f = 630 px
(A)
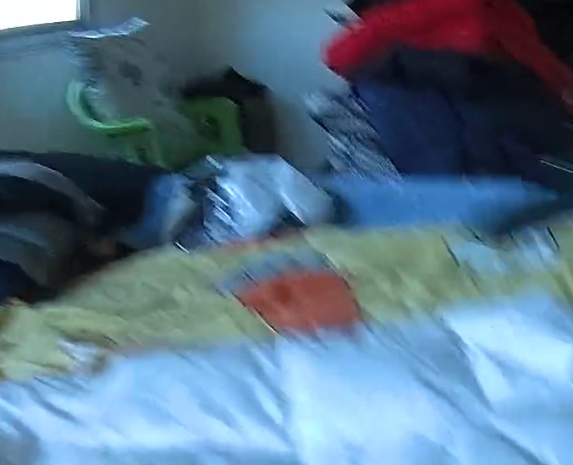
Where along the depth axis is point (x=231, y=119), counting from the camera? ~2.28 m
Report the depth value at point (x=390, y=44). ~1.49 m
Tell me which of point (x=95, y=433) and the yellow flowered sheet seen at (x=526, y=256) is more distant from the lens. the yellow flowered sheet seen at (x=526, y=256)
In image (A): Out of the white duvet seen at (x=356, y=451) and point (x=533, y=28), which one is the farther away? point (x=533, y=28)
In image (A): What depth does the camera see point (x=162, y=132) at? ~2.00 m
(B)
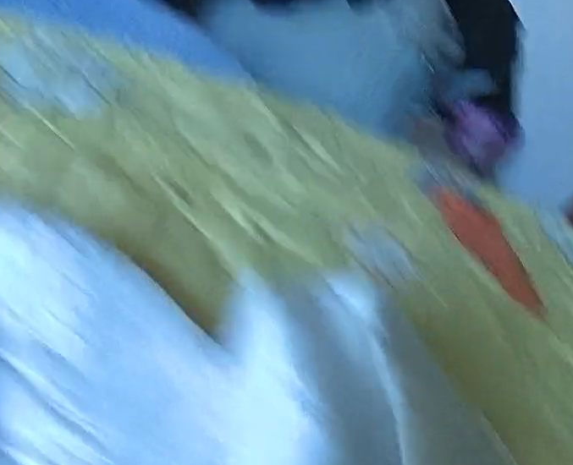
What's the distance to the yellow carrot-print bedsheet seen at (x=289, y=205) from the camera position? ~0.47 m
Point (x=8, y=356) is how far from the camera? ~0.26 m
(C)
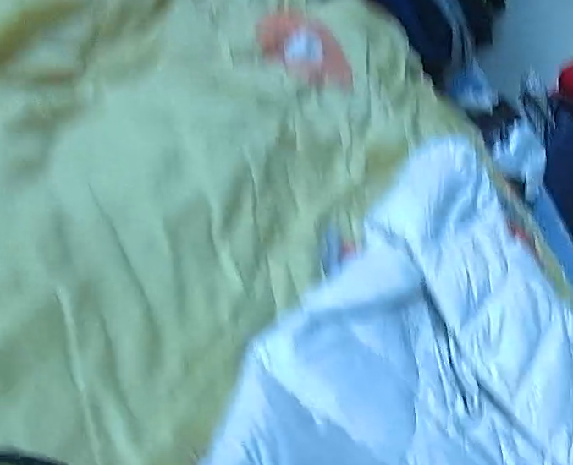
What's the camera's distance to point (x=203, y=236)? ~0.26 m
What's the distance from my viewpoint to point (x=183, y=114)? ~0.29 m
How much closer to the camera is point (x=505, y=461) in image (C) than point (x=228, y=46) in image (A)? 2.26 m
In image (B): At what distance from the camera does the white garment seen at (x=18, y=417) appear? ~0.24 m
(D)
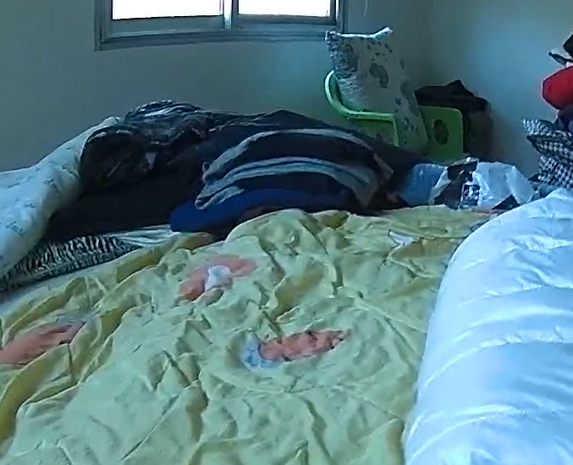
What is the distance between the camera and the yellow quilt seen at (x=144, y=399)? ~0.46 m
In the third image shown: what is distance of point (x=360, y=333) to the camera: ~0.30 m
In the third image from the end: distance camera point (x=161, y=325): ~0.30 m
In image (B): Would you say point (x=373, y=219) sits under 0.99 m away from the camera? yep
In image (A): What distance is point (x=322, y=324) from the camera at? ~0.42 m
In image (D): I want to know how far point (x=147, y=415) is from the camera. ~0.44 m
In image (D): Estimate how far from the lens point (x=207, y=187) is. ~0.98 m
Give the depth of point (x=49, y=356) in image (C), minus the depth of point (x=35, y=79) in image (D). -1.83 m
